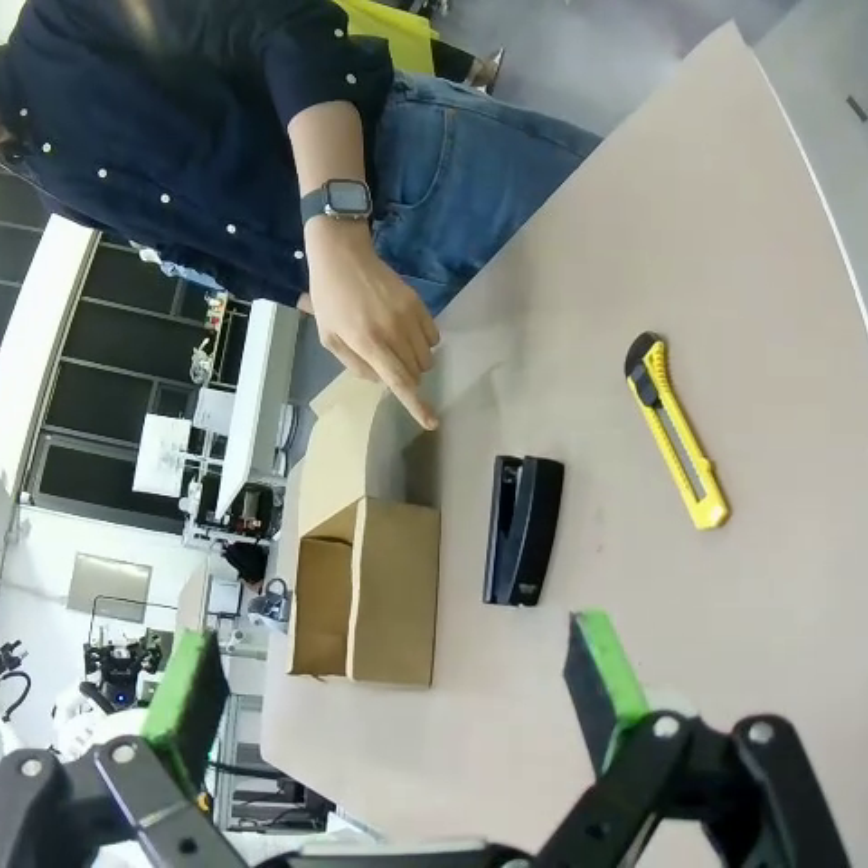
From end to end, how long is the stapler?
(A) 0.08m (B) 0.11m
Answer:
B
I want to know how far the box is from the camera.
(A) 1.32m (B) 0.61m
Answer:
B
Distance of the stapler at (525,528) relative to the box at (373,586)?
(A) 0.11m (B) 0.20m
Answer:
B
